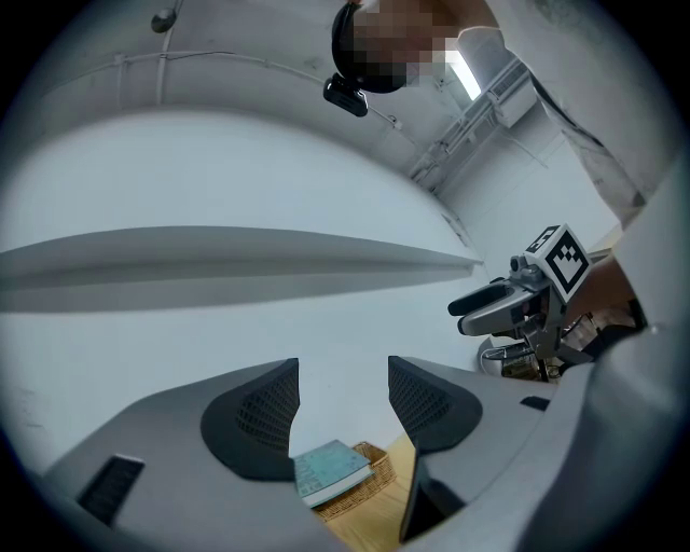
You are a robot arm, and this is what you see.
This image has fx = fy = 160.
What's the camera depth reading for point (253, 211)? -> The depth is 0.419 m.
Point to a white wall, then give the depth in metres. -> (215, 322), 0.368 m
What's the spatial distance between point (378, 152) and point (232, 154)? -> Just about 1.877 m.
